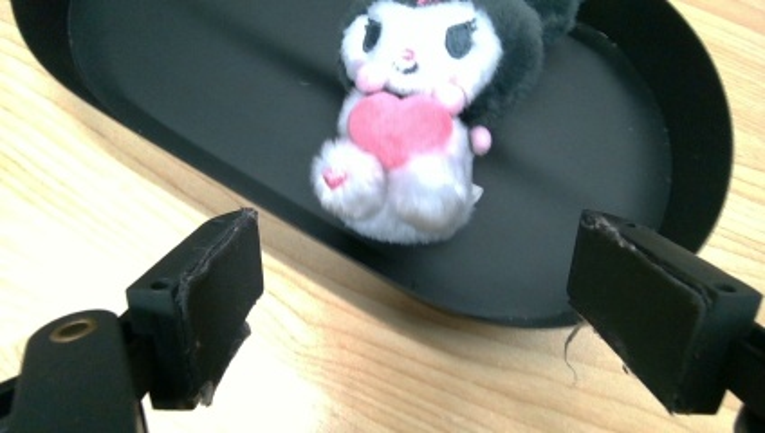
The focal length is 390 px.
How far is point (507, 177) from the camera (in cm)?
16.9
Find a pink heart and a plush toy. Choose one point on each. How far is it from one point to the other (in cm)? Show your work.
Pink heart: pixel (399, 128), depth ≈ 11.9 cm
Plush toy: pixel (442, 56), depth ≈ 12.7 cm
Difference in the image plane ≈ 2.9 cm
Depth difference = 12.7 - 11.9 = 0.8 cm
Distance = sqrt(difference in the image plane^2 + depth difference^2) = sqrt(2.9^2 + 0.8^2) = 3.0 cm
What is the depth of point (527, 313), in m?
0.16
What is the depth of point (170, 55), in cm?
18.3
